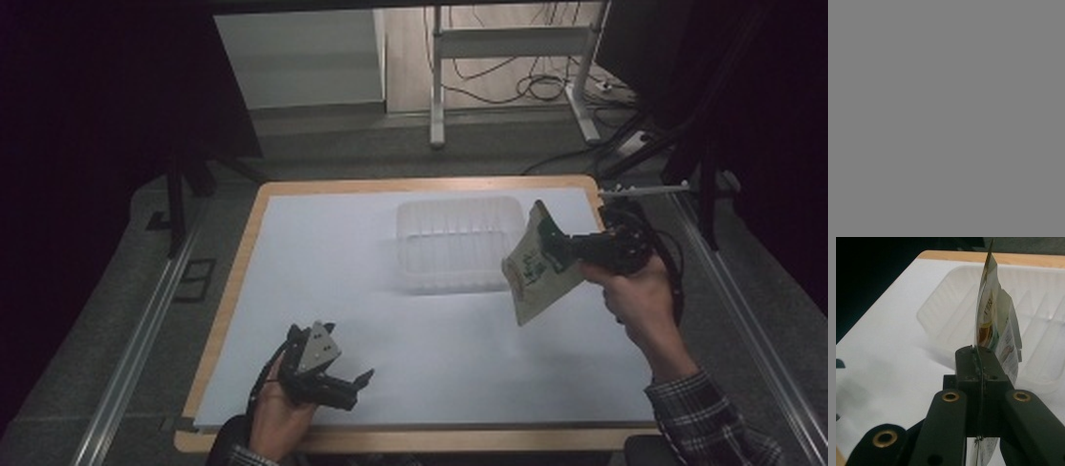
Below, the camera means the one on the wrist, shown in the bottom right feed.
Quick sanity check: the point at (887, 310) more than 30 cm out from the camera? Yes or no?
Yes

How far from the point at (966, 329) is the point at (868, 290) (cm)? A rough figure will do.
About 84 cm

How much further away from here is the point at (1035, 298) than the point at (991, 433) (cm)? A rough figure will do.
About 24 cm

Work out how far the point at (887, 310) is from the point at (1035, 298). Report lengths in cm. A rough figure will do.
About 38 cm

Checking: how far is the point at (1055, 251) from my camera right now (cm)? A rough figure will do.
About 137 cm

